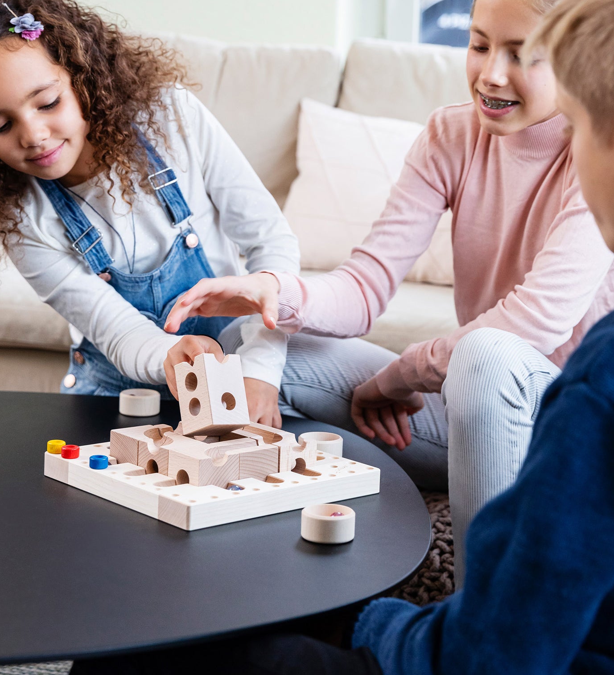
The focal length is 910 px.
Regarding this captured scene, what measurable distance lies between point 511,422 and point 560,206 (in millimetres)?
388

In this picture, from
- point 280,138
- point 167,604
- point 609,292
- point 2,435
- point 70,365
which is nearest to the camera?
point 167,604

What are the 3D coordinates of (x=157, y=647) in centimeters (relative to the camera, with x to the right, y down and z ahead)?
(-10, 20, 61)

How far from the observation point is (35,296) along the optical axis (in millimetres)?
1939

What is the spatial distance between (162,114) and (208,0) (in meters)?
1.29

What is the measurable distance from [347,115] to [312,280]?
102cm

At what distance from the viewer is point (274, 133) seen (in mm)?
2296

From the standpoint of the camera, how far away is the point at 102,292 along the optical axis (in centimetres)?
138

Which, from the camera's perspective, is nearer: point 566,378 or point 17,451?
point 566,378

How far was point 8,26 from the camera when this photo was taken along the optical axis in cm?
126

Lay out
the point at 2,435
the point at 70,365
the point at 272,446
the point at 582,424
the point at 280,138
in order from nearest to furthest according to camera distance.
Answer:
the point at 582,424
the point at 272,446
the point at 2,435
the point at 70,365
the point at 280,138

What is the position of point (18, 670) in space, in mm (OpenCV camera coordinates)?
(-381, 441, 1216)

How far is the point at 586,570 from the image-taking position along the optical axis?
54cm

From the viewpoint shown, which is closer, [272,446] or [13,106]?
[272,446]

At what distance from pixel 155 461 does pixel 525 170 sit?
0.69 meters

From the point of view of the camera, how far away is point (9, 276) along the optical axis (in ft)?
6.66

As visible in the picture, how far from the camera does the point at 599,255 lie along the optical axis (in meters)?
1.17

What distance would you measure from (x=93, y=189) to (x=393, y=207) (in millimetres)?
466

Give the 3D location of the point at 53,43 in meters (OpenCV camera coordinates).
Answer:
(-0.36, -0.42, 1.30)

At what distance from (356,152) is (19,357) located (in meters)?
0.89

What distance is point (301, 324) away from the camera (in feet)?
4.20

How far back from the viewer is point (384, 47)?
2334 mm

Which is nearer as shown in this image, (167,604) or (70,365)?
(167,604)
